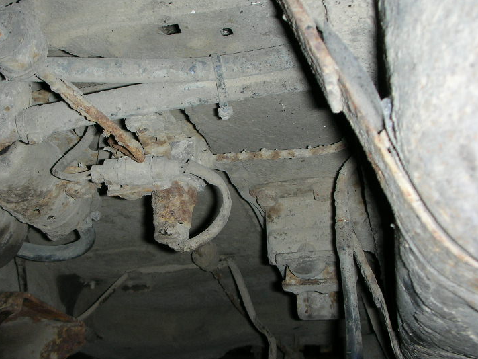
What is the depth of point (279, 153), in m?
0.575
